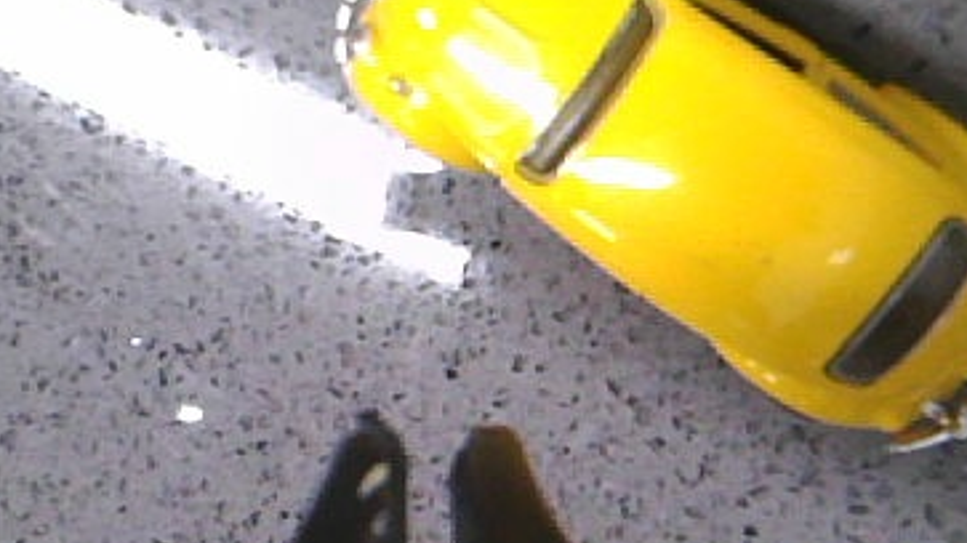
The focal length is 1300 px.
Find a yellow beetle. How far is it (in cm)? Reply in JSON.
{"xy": [875, 267], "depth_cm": 17.0}
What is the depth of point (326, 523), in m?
0.10
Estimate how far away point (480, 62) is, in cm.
18.2
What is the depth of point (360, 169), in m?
0.22
